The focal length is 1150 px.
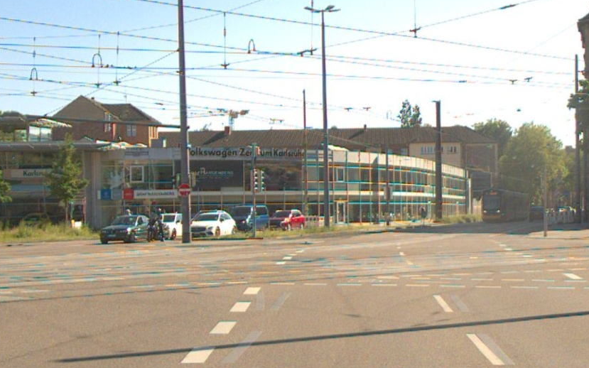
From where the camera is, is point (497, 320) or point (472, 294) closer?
point (497, 320)

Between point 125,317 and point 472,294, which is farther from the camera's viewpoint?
point 472,294

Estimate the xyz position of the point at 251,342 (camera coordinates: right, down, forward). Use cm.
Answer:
(-52, 185, 1409)

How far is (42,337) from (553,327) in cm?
681

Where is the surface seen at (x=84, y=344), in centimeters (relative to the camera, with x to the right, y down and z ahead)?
(-251, 184, 1386)

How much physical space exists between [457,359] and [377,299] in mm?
7447

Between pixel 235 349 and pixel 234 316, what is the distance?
3.92m

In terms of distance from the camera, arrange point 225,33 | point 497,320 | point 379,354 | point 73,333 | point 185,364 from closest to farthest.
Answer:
point 185,364
point 379,354
point 73,333
point 497,320
point 225,33

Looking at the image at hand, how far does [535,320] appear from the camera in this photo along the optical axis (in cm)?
1657

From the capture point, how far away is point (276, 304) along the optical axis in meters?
19.0

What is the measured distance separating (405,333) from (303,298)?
526 cm

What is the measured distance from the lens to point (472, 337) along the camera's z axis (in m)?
14.4

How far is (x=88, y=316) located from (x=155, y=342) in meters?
3.52

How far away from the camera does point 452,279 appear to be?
79.6ft

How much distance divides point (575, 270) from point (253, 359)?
16.0 meters

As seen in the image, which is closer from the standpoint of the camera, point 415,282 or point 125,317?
point 125,317

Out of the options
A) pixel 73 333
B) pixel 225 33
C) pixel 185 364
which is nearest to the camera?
pixel 185 364

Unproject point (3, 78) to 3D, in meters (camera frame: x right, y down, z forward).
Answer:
(-8.55, -2.97, 34.45)

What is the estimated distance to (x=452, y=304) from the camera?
19004 millimetres

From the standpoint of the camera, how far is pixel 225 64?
33.7 m

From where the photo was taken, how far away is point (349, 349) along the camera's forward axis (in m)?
13.2

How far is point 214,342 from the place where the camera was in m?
14.1

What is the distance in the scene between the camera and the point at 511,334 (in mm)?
14817
